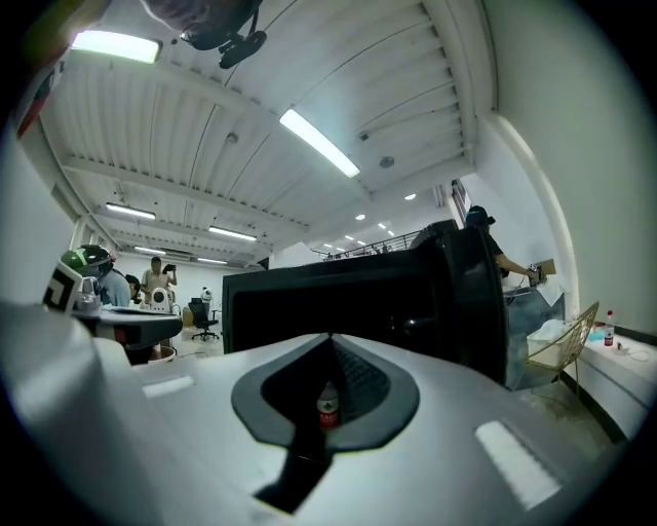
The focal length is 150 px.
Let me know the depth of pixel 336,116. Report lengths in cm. 140.1
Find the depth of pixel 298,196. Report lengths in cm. 288.3
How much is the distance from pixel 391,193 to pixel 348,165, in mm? 1313
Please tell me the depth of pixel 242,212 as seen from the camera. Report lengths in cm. 286.2
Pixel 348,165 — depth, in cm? 178.4
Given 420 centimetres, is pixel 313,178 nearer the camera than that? yes
